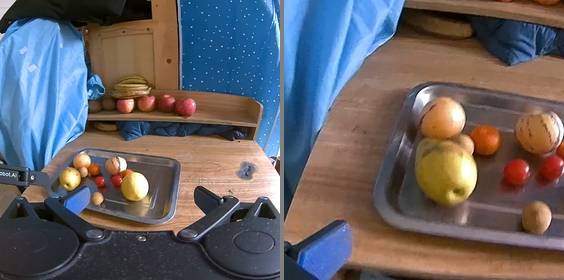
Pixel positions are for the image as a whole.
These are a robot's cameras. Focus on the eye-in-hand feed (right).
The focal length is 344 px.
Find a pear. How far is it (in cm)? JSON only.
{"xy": [444, 172], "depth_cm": 28.0}
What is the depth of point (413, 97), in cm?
39.2
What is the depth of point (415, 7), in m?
0.480
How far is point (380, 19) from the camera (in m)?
0.420
